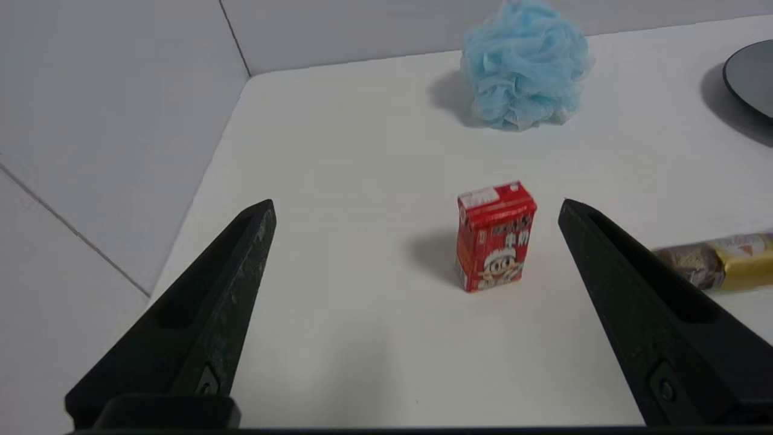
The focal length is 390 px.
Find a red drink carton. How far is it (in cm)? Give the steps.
Position in the image: (497, 209)
Edge pixels: (458, 236), (528, 238)
Apparent size = √((528 − 458)² + (238 − 236)²) = 70 px
Actual size ≈ 5.0 cm
Depth = focal length × actual size ÷ apparent size = 390 × 5.0 ÷ 70 = 27.9 cm
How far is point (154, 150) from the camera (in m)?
0.380
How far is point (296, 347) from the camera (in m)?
0.310
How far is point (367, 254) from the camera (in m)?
0.360
